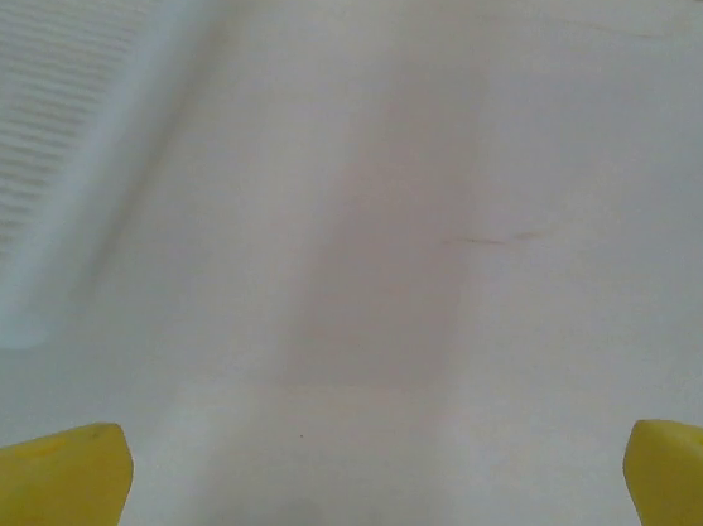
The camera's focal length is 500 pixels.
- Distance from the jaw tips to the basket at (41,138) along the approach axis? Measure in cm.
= 22.2
